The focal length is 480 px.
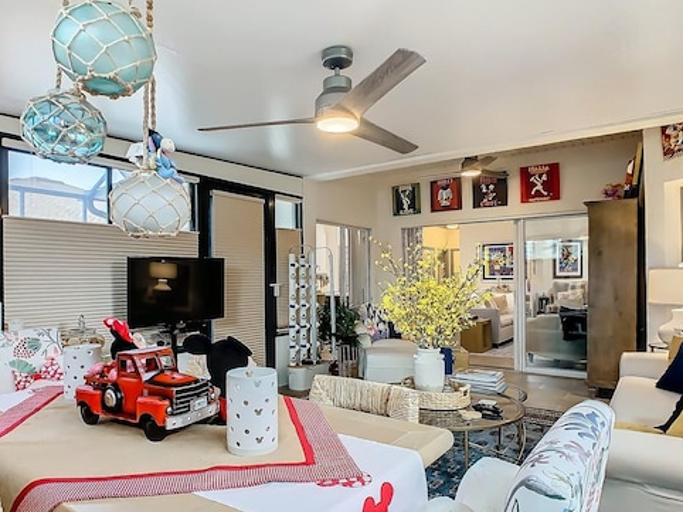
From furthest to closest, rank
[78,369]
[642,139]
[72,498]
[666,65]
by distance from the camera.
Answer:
1. [642,139]
2. [666,65]
3. [78,369]
4. [72,498]

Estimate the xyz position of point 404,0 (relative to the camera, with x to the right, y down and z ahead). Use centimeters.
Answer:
(26, -105, 210)

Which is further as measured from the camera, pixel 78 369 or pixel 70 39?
pixel 78 369

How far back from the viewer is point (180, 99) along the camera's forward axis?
3089 millimetres

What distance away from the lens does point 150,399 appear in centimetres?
135

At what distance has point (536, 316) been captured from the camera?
636 centimetres

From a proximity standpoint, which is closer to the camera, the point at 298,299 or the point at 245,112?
the point at 245,112

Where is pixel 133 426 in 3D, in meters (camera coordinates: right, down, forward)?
(-0.65, 0.53, 1.43)

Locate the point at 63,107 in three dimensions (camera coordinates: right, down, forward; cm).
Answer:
(-85, -45, 144)

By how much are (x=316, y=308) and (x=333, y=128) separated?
347cm

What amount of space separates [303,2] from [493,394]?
8.43ft

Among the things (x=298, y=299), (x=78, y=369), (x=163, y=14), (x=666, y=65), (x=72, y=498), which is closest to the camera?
(x=72, y=498)

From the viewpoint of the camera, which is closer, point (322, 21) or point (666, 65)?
point (322, 21)

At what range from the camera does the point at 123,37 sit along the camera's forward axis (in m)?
1.11

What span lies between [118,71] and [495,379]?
2.95 metres

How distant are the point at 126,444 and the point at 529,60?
267 cm

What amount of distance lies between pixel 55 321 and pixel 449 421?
280 cm

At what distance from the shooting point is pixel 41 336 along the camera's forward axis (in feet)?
8.83

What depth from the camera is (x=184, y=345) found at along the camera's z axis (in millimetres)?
1480

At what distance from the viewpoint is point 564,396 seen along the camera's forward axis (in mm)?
5028

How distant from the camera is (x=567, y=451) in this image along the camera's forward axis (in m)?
0.78

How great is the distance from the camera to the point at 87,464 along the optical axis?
114 cm

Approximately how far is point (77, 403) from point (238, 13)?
5.63 ft
